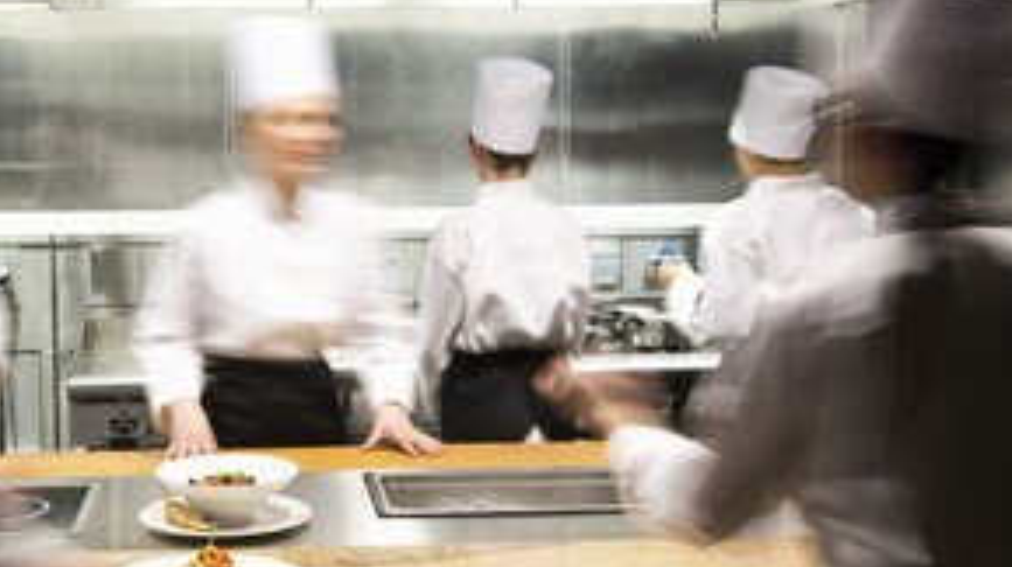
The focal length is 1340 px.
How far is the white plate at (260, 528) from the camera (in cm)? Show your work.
Opposite edges: (138, 521), (313, 514)
True size ≈ 29.7 cm
Size in pixels = √((313 - 138)² + (521 - 514)²) = 175 px
Depth = focal length · true size / size in pixels = 1340 · 29.7 / 175 = 227.4 cm
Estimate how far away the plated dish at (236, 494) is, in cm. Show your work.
Opposite edges: (155, 474), (298, 474)
True size ≈ 23.6 cm
Size in pixels = 298 - 155 = 143 px
Depth = focal length · true size / size in pixels = 1340 · 23.6 / 143 = 221.1 cm
